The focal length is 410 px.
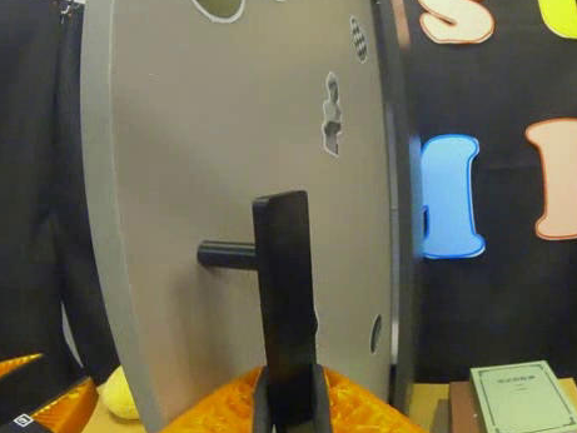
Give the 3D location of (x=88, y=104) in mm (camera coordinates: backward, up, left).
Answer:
(-102, 37, 59)

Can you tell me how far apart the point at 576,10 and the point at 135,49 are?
1.015 metres

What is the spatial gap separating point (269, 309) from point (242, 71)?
112 mm

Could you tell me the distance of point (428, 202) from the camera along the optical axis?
0.791 m

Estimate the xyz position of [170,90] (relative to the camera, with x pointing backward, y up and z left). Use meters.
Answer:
(-0.122, 0.047, 0.039)

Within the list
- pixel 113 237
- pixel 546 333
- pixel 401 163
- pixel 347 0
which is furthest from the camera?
pixel 546 333

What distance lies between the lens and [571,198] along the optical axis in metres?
0.677

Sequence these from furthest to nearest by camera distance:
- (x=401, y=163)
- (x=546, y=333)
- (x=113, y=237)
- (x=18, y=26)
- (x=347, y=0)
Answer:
1. (x=18, y=26)
2. (x=546, y=333)
3. (x=401, y=163)
4. (x=347, y=0)
5. (x=113, y=237)

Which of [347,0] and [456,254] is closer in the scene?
[347,0]

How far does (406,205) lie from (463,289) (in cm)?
50.3

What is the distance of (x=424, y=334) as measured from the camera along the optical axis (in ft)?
2.648

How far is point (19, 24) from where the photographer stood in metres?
0.887

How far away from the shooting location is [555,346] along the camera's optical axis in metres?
0.698

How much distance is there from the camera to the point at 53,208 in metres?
1.103

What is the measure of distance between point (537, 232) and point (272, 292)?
794 millimetres

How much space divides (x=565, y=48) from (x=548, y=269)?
56.3 centimetres

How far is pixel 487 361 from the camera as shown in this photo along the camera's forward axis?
0.763 m

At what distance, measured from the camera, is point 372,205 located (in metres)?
0.336

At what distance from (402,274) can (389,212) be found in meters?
0.077

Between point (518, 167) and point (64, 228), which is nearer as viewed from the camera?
point (518, 167)

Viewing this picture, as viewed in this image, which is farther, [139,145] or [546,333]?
[546,333]

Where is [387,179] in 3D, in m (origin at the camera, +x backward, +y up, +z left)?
(-0.382, 0.041, -0.098)

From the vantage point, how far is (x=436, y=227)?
789 mm
